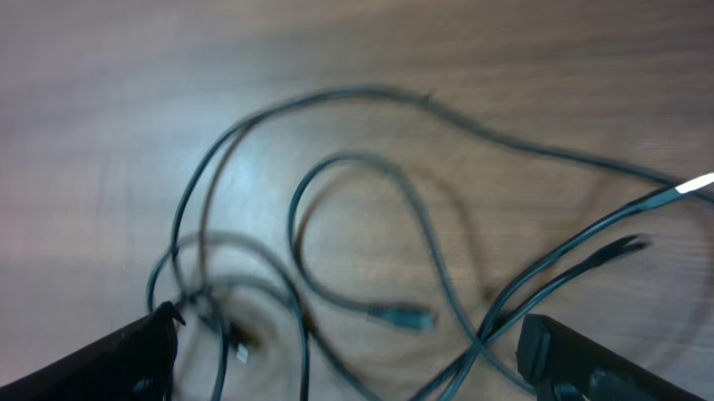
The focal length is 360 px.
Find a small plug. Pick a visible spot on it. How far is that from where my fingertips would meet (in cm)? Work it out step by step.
Where the fingertips would meet: at (352, 332), depth ≈ 9.5 cm
Small plug: at (409, 316), depth ≈ 25.0 cm
Ahead = object depth − fingertip depth = 25.0 − 9.5 = 15.5 cm
Right of the fingertips ≈ 3.9 cm
Down from the fingertips ≈ 4.6 cm
Distance = √(ahead² + right² + down²) = √(15.5² + 3.9² + 4.6²) = 16.6 cm
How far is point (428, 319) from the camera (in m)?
0.246
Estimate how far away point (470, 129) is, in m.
0.250
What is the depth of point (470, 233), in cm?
24.4
